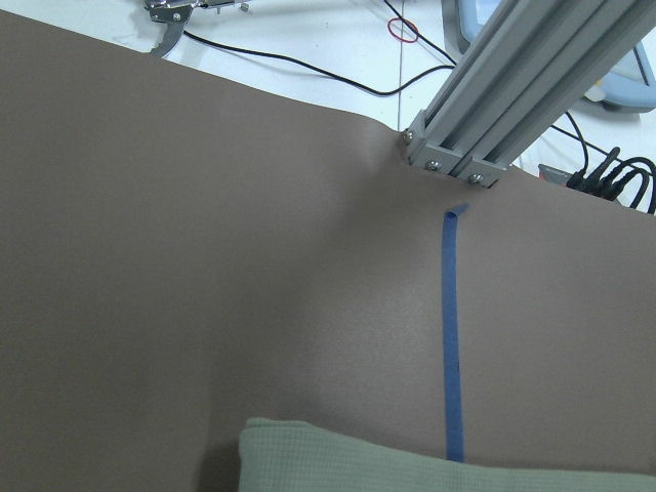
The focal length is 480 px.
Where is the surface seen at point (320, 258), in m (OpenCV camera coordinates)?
(-0.005, 0.006, 0.273)

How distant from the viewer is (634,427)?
0.29 meters

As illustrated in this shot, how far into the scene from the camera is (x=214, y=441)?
0.21 metres

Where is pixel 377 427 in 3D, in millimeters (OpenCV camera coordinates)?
(25, 90, 239)

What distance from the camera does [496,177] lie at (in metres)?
0.33

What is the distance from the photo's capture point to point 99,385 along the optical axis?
209mm

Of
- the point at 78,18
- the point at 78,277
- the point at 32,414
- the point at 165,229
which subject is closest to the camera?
the point at 32,414

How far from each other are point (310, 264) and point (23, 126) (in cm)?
17.1

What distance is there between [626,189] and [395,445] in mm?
393

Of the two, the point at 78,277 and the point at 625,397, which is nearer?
the point at 78,277

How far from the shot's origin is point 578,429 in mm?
275

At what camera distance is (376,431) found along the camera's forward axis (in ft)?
0.78

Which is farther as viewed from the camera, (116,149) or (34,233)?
(116,149)

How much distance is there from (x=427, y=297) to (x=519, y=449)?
95 millimetres

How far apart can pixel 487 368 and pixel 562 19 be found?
0.19 meters

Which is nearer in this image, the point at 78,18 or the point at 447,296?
the point at 447,296

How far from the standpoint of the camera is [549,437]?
10.50 inches

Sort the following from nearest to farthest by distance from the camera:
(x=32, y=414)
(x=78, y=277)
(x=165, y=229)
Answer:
(x=32, y=414)
(x=78, y=277)
(x=165, y=229)

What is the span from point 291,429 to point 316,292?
7.9cm

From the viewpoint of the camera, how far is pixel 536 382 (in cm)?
28.0

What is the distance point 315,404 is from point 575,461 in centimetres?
15.3

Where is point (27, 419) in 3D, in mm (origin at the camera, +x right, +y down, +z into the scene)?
(-124, 70, 195)

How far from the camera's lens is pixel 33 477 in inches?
7.38
